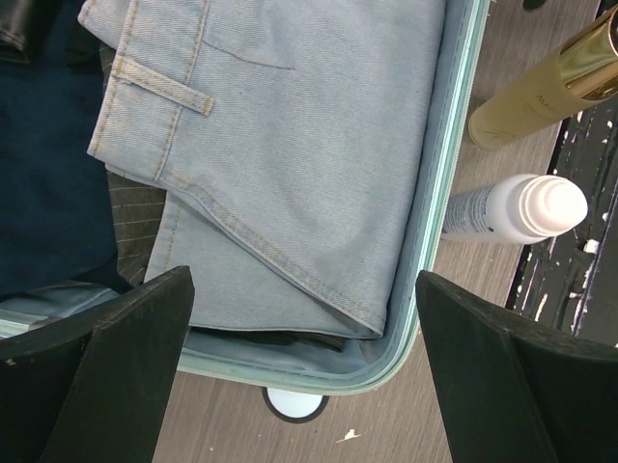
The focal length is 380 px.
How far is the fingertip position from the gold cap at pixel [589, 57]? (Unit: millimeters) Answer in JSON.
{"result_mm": 197}

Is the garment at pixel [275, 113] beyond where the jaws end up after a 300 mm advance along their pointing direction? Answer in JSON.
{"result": false}

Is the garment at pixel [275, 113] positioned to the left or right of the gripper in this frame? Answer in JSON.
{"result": "left"}

